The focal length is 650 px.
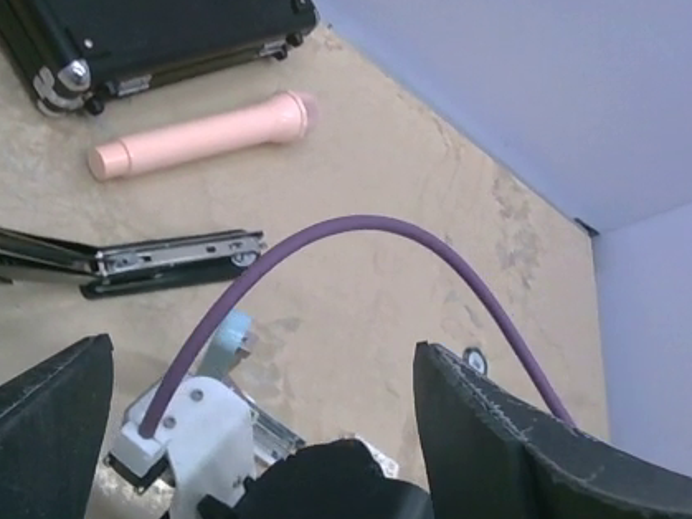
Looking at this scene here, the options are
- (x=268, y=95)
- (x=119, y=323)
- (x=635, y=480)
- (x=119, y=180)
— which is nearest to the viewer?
(x=635, y=480)

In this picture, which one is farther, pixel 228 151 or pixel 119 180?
pixel 228 151

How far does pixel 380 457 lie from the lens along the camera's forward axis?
56.1cm

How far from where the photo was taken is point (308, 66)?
69.2 cm

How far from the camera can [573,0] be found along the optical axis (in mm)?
724

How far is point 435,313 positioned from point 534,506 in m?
0.629

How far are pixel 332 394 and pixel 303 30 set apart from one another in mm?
341

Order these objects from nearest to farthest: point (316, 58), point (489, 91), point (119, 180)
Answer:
point (119, 180) < point (316, 58) < point (489, 91)

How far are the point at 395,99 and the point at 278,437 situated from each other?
1.497 feet

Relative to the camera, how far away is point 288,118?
582 mm

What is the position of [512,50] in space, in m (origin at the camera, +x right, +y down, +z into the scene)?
(0.200, -0.252, 0.788)

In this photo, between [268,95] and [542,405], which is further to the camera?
[542,405]

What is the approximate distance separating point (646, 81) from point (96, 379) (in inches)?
32.82

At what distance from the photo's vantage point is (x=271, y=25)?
57.5 centimetres

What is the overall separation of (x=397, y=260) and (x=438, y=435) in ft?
1.844

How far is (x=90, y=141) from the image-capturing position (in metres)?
0.479

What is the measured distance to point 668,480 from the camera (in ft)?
0.264

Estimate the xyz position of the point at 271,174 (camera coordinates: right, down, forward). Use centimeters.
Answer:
(-7.1, -8.0, 60.2)

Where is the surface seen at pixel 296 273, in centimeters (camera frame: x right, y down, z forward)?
(-4.6, 1.3, 58.4)

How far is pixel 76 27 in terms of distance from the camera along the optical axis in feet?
1.408

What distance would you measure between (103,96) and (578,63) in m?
0.583

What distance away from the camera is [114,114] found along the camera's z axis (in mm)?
501

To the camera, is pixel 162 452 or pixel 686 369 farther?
pixel 686 369
